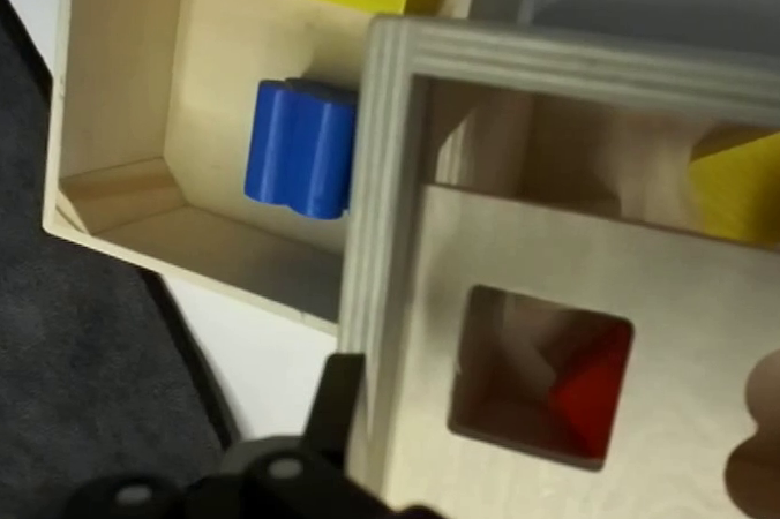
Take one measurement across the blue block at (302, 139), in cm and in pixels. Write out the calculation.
Real span ≈ 4.5 cm
Edge pixels: (293, 211), (311, 82)
Apparent span = √((311 − 293)² + (211 − 82)²) = 130 px
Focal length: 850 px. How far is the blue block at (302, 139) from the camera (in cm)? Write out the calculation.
Distance = focal length × real span ÷ apparent span = 850 × 4.5 ÷ 130 = 29.4 cm
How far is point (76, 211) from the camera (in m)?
0.291
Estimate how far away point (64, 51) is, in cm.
27.4
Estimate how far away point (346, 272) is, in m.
0.175
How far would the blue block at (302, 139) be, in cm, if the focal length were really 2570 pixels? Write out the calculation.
Distance = focal length × real span ÷ apparent span = 2570 × 4.5 ÷ 130 = 89.0 cm
